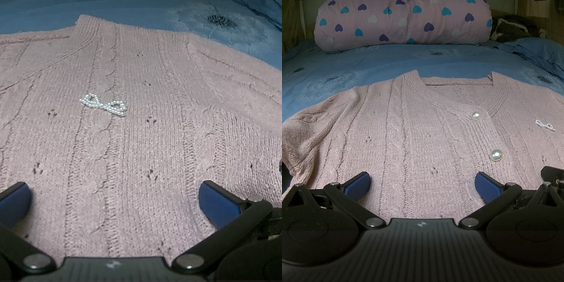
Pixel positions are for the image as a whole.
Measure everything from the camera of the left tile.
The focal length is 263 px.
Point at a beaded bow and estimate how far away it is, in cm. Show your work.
Location: (104, 104)
Opposite edges: (82, 97), (127, 110)
Span in the image = √((127 - 82)² + (110 - 97)²) = 47 px
Real span ≈ 3.7 cm
Depth = focal length · real span / span in the image = 263 · 3.7 / 47 = 20.7 cm
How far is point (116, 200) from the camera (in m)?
0.137
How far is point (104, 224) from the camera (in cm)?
12.6
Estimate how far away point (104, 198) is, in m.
0.138
